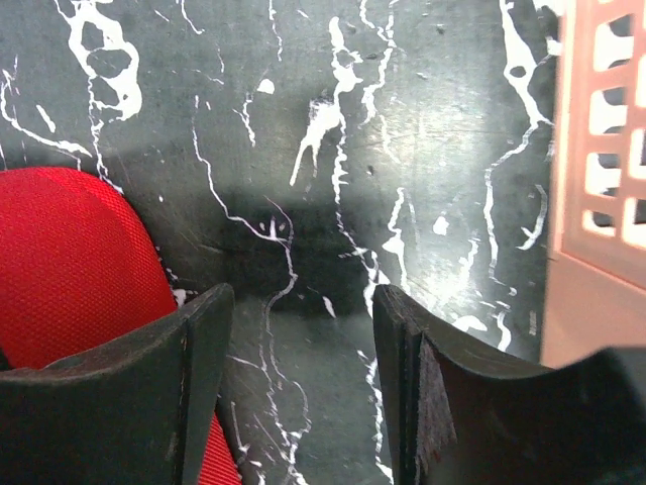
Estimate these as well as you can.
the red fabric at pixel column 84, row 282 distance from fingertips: 74 mm
